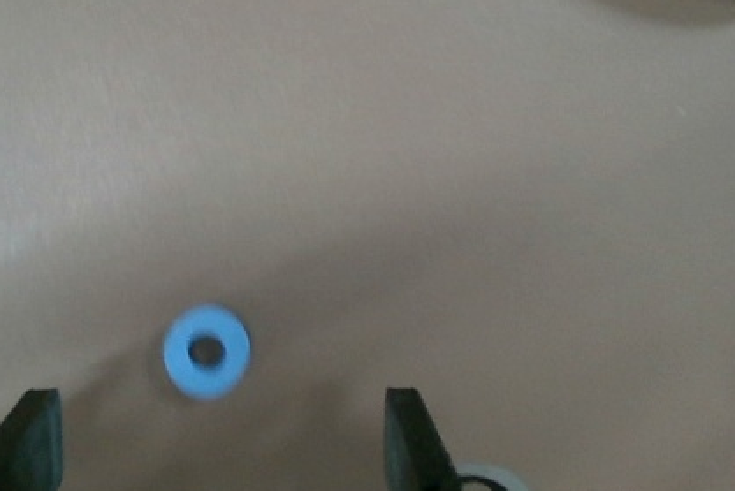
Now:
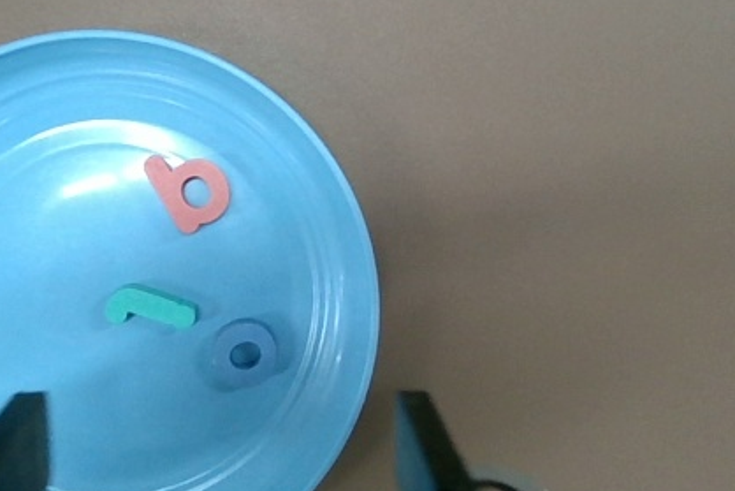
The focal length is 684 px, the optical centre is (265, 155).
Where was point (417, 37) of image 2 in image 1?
out of view
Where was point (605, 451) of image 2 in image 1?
out of view
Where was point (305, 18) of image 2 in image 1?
out of view
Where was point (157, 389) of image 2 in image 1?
out of view
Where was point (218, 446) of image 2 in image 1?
out of view
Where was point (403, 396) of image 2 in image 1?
on the gripper
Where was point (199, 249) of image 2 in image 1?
out of view
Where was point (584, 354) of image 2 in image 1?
out of view
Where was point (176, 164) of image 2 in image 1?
out of view
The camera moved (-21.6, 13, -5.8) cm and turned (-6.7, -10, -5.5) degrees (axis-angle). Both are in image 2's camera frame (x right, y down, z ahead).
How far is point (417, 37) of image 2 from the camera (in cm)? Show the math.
In image 1: out of view, so can't triangulate
Depth ≈ 26.6 cm
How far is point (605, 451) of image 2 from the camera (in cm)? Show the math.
In image 1: out of view, so can't triangulate
Depth ≈ 27.0 cm
